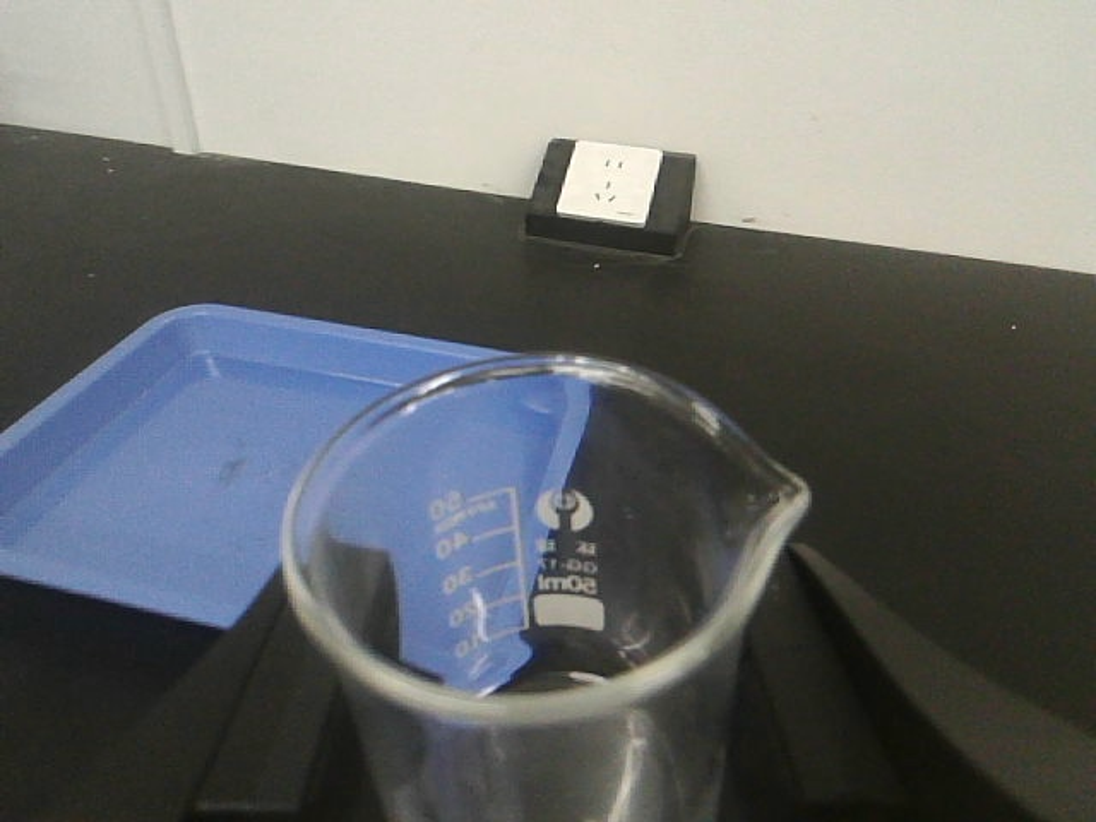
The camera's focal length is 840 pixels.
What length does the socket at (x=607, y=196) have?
around 15.0 cm
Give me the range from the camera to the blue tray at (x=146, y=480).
around 50.8 cm
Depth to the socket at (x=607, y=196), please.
around 79.7 cm
